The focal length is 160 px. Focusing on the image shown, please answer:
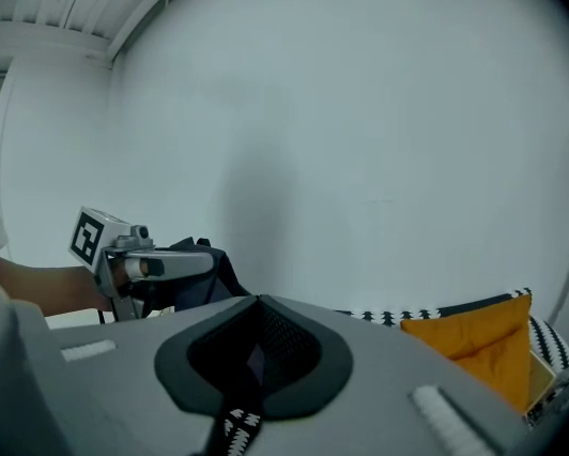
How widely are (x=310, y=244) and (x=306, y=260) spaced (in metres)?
0.07

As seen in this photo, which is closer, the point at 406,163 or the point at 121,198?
the point at 406,163

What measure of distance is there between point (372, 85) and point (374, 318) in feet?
2.83

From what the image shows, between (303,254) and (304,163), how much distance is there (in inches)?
13.70

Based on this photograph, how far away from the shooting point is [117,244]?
132 millimetres

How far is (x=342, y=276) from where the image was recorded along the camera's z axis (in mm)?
620

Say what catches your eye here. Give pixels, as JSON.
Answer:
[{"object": "backpack", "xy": [202, 290]}]

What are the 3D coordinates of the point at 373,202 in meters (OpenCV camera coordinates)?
(0.305, -0.082, 0.519)

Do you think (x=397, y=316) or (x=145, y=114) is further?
(x=145, y=114)

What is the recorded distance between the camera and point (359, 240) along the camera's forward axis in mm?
566

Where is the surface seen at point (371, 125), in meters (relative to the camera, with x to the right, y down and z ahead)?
(0.297, -0.330, 0.453)

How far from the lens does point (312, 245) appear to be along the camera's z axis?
2.051 feet

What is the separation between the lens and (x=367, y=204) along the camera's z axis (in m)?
0.53

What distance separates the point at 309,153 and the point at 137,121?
1.33m

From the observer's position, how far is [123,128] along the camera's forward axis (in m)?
0.85

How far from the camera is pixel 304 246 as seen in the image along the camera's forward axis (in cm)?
63.8

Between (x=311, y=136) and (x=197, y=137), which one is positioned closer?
(x=311, y=136)

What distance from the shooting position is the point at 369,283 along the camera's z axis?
1.946 ft
